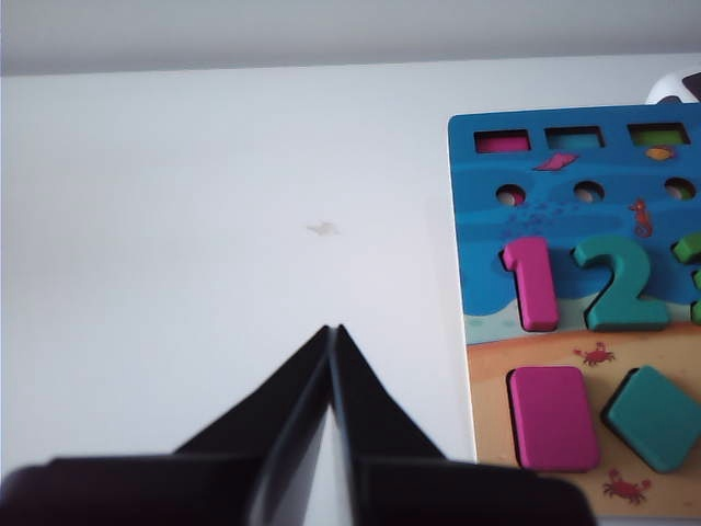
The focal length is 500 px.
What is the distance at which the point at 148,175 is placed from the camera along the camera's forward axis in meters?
0.36

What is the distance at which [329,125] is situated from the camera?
0.40m

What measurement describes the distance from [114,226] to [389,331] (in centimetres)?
19.6

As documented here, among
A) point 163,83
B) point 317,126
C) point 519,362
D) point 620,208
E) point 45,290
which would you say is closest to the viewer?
point 519,362

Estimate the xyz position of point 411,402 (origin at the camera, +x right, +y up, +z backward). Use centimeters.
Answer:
(2.3, -6.1, -21.7)

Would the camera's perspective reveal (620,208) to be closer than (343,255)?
Yes

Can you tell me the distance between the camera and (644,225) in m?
0.21

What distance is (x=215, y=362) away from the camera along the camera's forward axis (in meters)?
0.24

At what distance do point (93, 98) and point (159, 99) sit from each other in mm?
67

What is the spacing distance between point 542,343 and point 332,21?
0.41 metres

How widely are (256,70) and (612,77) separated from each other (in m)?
0.32

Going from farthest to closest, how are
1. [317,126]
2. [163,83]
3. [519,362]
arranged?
[163,83], [317,126], [519,362]

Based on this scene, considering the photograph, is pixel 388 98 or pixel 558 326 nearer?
pixel 558 326

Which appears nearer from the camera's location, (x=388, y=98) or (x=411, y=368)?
(x=411, y=368)

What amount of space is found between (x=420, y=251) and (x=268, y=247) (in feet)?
0.29

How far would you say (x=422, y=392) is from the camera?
22.0cm

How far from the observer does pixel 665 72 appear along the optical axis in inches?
17.18

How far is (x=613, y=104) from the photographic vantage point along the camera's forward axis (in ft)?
1.31

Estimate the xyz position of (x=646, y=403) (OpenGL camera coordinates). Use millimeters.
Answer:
(95, -46, -166)

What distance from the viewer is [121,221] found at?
1.058ft

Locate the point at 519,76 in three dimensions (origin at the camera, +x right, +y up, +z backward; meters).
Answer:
(0.141, 0.166, -0.441)

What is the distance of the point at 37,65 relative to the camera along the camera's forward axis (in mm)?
522

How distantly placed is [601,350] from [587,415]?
0.03m
